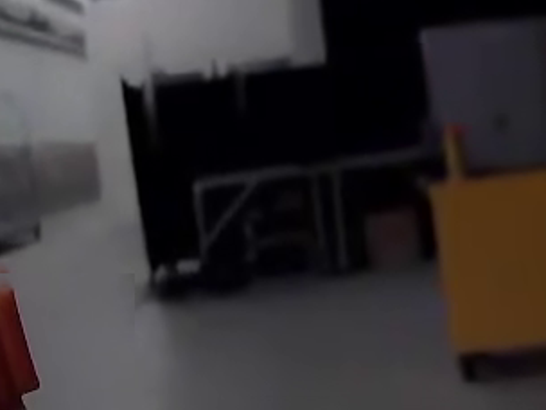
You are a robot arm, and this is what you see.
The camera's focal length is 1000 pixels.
Q1. Tell me if point x=523, y=214 is beyond 200 centimeters from the camera. (yes/no)
A1. yes

Q2. How far does point x=196, y=202 lie from the point of view of this shot? Tell me briefly.
A2. About 678 centimeters from the camera.

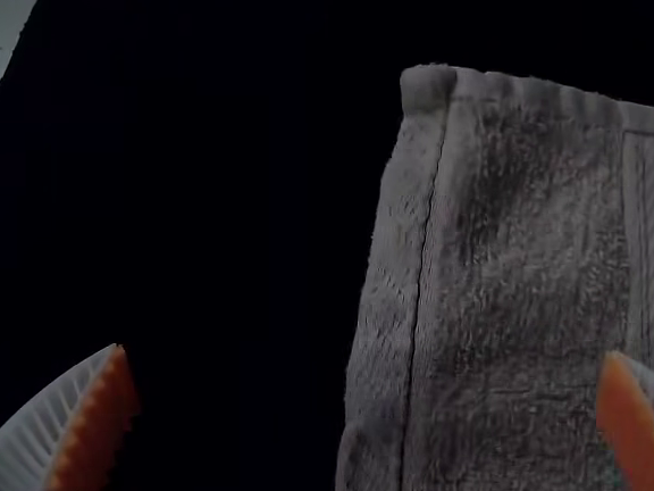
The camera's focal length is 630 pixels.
Q3. Tell me if point x=436, y=468 is beyond 30 centimeters from the camera. (yes/no)
A3. no

Q4. How far does point x=363, y=475 lie from the point of view of this shot? Tell me briefly.
A4. About 12 centimeters from the camera.

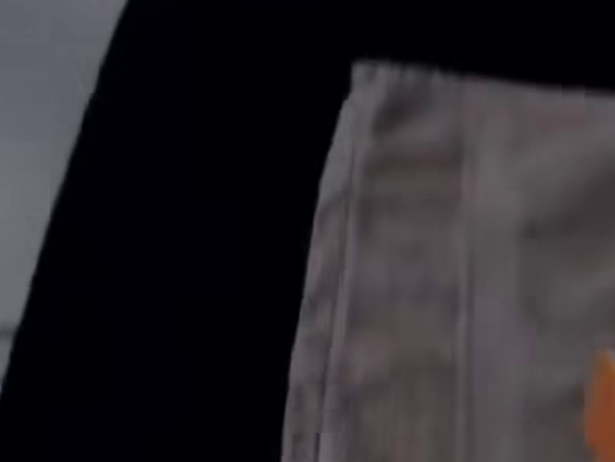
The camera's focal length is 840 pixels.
Q5. Tell me if point x=400, y=365 is beyond 20 centimeters from the camera. (yes/no)
A5. yes

Q6. How far does point x=436, y=113 lie from the point of view of this shot? Tell me briefly.
A6. About 40 centimeters from the camera.

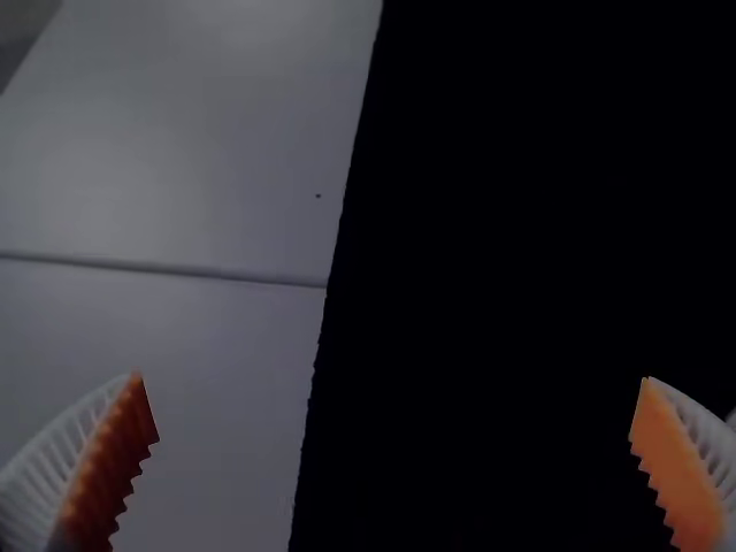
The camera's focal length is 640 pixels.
Q7. Tell me if point x=229, y=493 is beyond 9 centimeters from the camera. (yes/no)
A7. yes

Q8. How far does point x=269, y=466 lie from the point of view of this shot? Tell me briefly.
A8. About 21 centimeters from the camera.

